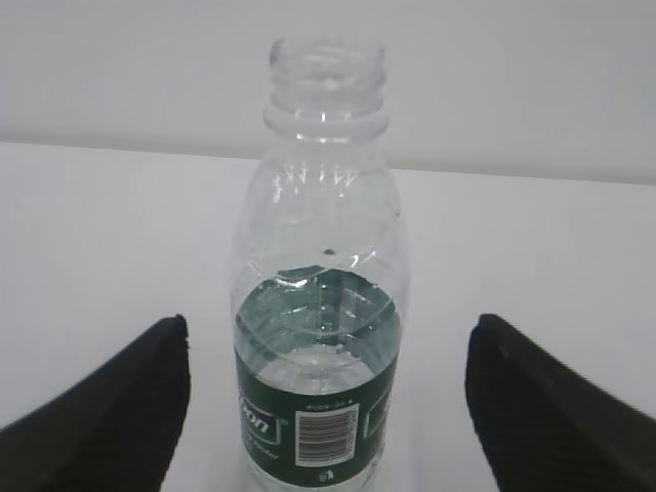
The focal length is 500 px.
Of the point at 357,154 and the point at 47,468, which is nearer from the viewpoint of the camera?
the point at 47,468

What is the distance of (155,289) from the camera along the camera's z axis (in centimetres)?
30.4

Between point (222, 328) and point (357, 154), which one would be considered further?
point (357, 154)

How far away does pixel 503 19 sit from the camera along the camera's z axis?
1.285 feet

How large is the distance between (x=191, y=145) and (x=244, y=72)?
9.3 centimetres

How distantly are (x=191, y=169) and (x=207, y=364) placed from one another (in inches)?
8.40

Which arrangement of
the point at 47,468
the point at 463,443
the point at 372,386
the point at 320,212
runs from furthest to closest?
the point at 320,212 → the point at 463,443 → the point at 372,386 → the point at 47,468

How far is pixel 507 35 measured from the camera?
39.8 cm

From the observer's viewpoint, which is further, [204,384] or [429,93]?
[429,93]

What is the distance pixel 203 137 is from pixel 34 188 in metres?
0.148

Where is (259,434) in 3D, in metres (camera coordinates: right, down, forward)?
(-0.025, 0.072, 0.177)

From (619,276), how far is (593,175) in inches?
6.54

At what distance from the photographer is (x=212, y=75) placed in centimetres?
43.4

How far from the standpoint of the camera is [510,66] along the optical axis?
414 millimetres

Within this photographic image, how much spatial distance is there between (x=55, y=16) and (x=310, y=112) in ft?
0.721

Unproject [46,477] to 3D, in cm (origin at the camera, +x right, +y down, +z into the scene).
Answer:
(-3.5, 3.0, 6.2)

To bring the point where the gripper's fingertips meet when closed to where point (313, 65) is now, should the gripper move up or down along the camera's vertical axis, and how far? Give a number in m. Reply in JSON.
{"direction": "up", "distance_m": 0.162}

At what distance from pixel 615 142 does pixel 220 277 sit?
1.197 ft

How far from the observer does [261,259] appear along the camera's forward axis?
332mm

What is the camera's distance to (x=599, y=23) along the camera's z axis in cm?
38.8

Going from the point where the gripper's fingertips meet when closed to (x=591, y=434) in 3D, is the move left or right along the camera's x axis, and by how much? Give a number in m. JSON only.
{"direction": "right", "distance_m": 0.038}

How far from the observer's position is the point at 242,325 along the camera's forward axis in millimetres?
156

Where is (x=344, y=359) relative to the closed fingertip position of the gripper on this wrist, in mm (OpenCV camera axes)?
(6, 15, 33)

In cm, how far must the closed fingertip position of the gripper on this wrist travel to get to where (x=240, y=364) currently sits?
5.7

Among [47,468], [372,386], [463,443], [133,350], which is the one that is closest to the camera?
[47,468]

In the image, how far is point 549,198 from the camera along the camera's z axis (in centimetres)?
41.7

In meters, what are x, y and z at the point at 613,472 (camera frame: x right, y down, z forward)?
(0.035, 0.031, 0.063)
